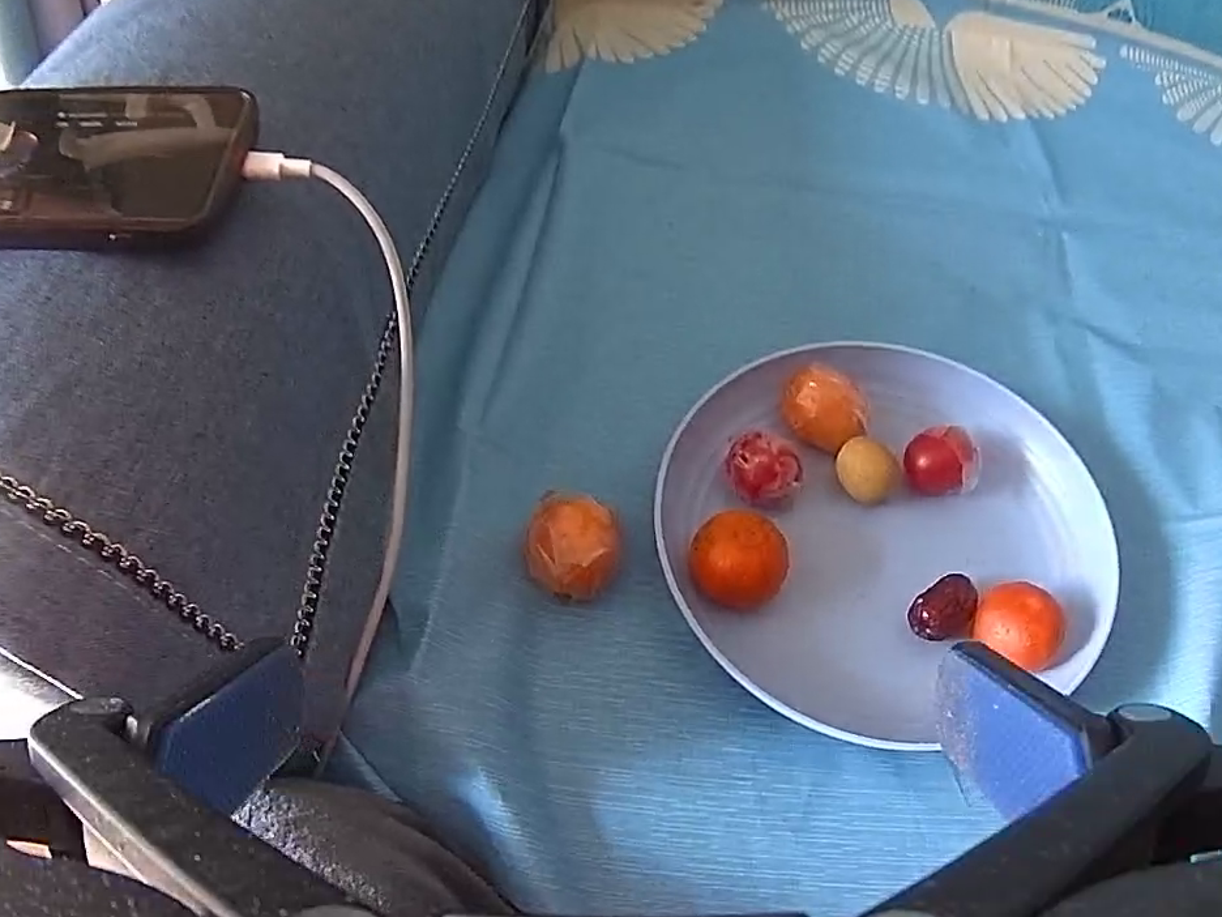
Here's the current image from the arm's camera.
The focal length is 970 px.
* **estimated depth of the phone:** 28.0 cm
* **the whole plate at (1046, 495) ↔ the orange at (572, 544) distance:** 21.2 cm
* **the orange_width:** 3.7 cm
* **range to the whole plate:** 40.4 cm
